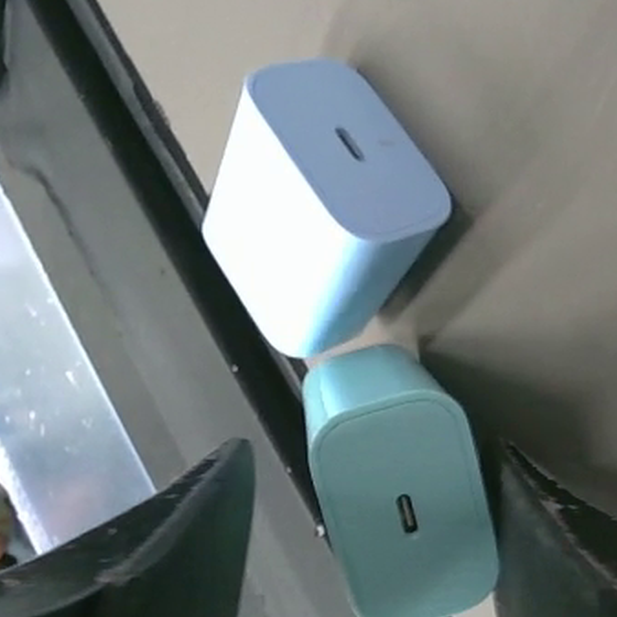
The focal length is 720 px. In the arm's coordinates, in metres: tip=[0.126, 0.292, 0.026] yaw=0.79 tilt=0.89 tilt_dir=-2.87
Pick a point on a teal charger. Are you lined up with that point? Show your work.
Teal charger: pixel (401, 493)
Spot straight below the gripper: (433, 418)
Error right in the picture ~ 0.019 m (measured in the arm's xy plane; from this camera angle, the point appears left of the landing spot)
Error up in the picture ~ 0.006 m (measured in the arm's xy plane; from this camera angle, the point appears below the landing spot)
Picture right, in the arm's axes = (cos(yaw), sin(yaw)) = (cos(0.79), sin(0.79)) = (0.704, 0.710)
Picture up, in the arm's axes = (-sin(yaw), cos(yaw)) = (-0.710, 0.704)
Move = error right * picture right + error up * picture up = 0.019 * (0.704, 0.710) + 0.006 * (-0.710, 0.704) = (0.009, 0.018) m
Goal = tip + move = (0.126, 0.292) + (0.009, 0.018) = (0.135, 0.310) m
Distance to move = sqrt(0.009**2 + 0.018**2) = 0.02012 m
Lined up (within 0.02 m)? 0.02012 >= 0.02, so no
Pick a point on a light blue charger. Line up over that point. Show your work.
Light blue charger: pixel (323, 205)
Spot straight below the gripper: (433, 418)
Error right in the picture ~ -0.003 m
Error up in the picture ~ 0.054 m
Picture right, in the arm's axes = (cos(yaw), sin(yaw)) = (cos(0.79), sin(0.79)) = (0.704, 0.710)
Picture up, in the arm's axes = (-sin(yaw), cos(yaw)) = (-0.710, 0.704)
Move = error right * picture right + error up * picture up = -0.003 * (0.704, 0.710) + 0.054 * (-0.710, 0.704) = (-0.040, 0.036) m
Goal = tip + move = (0.126, 0.292) + (-0.040, 0.036) = (0.086, 0.328) m
Distance to move = sqrt((-0.040)**2 + 0.036**2) = 0.054 m
Lined up before moving (within 0.02 m)? 0.054 >= 0.02, so no
